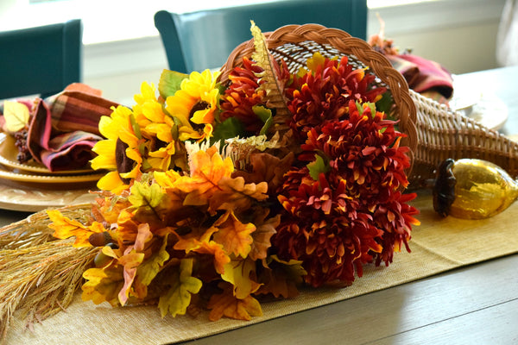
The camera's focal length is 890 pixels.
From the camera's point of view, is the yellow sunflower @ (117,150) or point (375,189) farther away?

the yellow sunflower @ (117,150)

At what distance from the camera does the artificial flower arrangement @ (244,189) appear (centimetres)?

104 cm

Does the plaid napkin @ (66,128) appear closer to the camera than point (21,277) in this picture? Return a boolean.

false

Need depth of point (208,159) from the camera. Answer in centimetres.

104 cm

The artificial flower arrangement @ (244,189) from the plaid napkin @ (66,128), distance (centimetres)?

46 cm

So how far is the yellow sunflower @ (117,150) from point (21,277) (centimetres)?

23 cm

